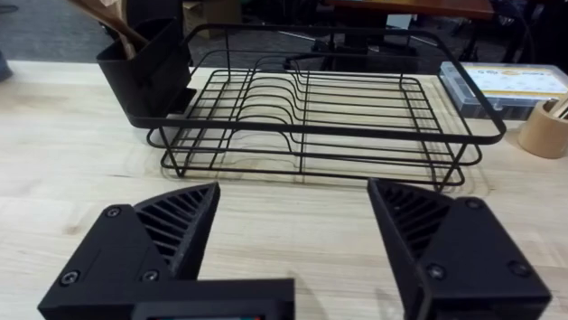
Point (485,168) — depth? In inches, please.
16.6
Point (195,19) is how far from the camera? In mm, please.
3165
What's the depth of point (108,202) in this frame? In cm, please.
38.4
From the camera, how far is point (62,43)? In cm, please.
299.8
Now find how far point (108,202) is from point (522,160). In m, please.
0.521
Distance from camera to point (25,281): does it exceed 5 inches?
Yes.
